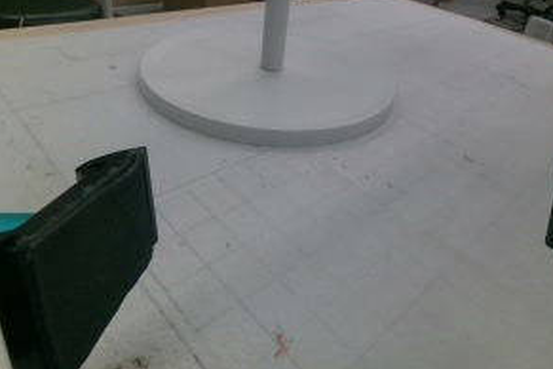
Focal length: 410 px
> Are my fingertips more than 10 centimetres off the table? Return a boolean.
False.
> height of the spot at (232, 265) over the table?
About 0.0 centimetres.
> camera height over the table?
About 14.4 centimetres.
